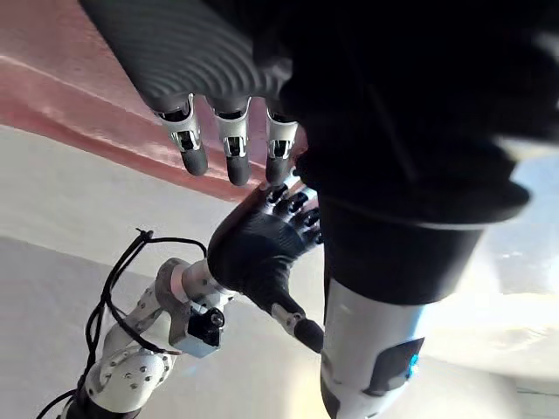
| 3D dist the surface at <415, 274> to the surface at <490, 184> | 3.2 centimeters |
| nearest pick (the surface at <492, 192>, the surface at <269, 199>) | the surface at <492, 192> |
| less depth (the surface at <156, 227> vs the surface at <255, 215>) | the surface at <255, 215> |
